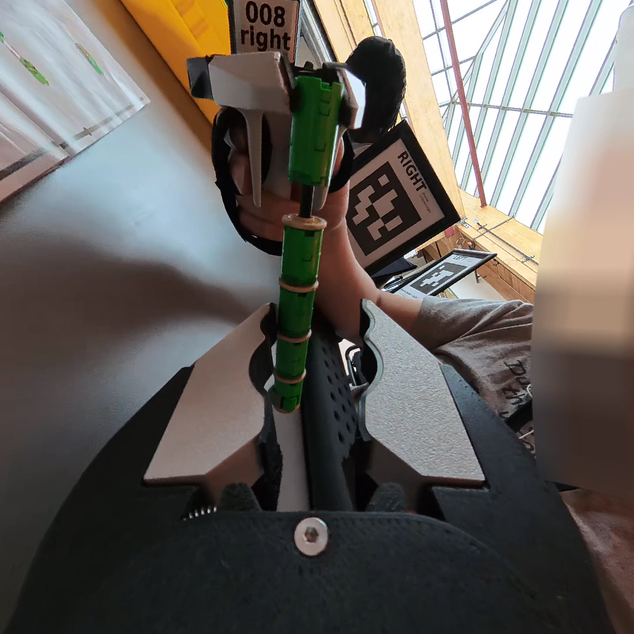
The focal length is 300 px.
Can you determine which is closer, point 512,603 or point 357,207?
point 512,603

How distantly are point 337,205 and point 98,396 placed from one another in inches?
7.85

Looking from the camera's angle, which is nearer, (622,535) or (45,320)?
(45,320)

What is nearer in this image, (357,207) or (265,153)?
(265,153)

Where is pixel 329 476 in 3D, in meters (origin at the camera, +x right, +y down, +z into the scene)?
(0.009, 0.113, 0.204)

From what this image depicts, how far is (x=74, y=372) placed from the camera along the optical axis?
0.351 ft

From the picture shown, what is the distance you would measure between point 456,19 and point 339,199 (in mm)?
7295

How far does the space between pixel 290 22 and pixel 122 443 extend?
0.251 metres

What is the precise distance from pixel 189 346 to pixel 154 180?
0.470ft

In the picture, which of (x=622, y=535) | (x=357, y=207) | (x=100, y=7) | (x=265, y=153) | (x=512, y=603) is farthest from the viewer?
(x=357, y=207)

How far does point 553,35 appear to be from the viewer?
4.388 metres

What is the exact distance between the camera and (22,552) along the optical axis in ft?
0.240

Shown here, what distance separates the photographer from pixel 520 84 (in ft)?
16.802

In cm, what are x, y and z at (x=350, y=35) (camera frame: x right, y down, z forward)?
(56.6, -473.9, 522.0)

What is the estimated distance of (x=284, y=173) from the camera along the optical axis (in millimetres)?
194

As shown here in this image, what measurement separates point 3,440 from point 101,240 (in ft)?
0.340

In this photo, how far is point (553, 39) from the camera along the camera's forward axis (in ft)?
14.429

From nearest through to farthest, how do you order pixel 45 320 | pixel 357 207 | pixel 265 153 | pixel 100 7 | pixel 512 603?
pixel 512 603
pixel 45 320
pixel 265 153
pixel 100 7
pixel 357 207

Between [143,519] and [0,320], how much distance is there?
8.8 centimetres

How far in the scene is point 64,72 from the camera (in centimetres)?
19.6

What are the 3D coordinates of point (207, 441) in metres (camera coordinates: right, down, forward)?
(-0.026, 0.030, 0.070)

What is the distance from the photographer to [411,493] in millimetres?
62

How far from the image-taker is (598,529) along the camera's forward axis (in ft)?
0.778
